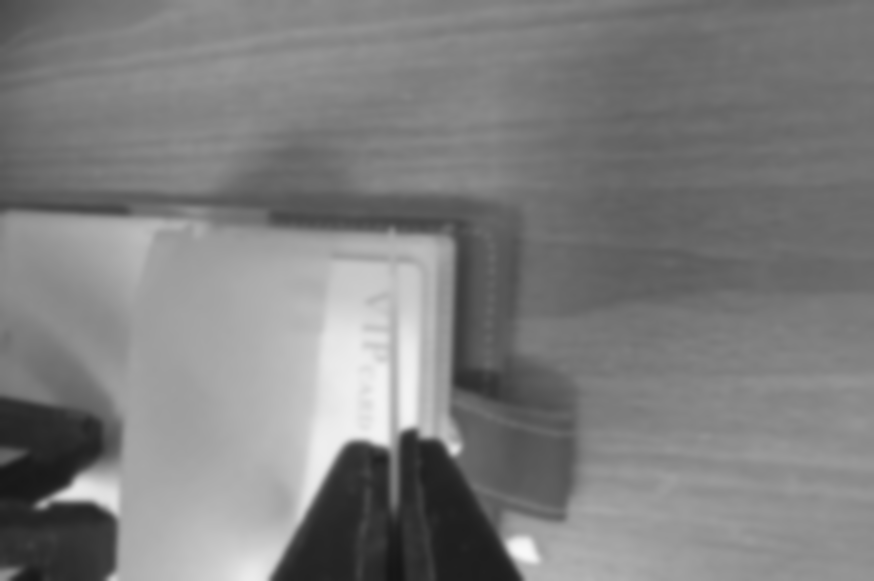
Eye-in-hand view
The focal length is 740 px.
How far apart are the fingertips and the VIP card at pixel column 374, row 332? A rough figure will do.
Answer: 2 in
